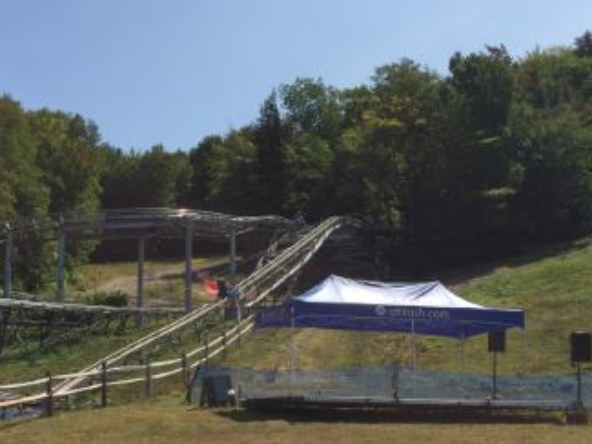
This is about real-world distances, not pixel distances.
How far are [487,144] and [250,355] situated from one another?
106 feet

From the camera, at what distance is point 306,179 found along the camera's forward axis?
7969 centimetres

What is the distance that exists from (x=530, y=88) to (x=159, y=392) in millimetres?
58870

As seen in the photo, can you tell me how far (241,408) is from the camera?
74.4 ft

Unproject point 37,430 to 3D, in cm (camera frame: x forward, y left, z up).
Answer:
(1892, 491, -396)

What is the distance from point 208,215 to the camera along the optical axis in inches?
2048

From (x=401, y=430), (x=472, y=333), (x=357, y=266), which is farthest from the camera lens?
(x=357, y=266)

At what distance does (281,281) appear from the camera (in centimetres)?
4626

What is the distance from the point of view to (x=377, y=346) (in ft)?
120

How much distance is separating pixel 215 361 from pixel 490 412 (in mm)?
11556

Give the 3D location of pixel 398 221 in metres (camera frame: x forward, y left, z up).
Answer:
(64.95, -6.47, 0.05)

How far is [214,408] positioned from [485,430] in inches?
242

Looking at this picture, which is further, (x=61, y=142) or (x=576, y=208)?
(x=61, y=142)

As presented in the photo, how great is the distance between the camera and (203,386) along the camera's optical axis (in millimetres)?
23204

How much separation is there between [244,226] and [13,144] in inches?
601

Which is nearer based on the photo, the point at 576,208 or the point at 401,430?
the point at 401,430

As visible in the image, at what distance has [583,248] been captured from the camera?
57843 millimetres

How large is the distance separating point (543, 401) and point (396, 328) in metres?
4.39

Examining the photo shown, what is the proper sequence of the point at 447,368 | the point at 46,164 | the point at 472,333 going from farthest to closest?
the point at 46,164 > the point at 447,368 > the point at 472,333

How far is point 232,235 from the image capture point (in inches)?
2163

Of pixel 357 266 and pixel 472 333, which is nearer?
pixel 472 333

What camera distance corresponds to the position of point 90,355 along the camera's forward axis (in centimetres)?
3682

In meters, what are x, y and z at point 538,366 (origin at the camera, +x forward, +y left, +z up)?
(32.38, -7.62, -4.57)
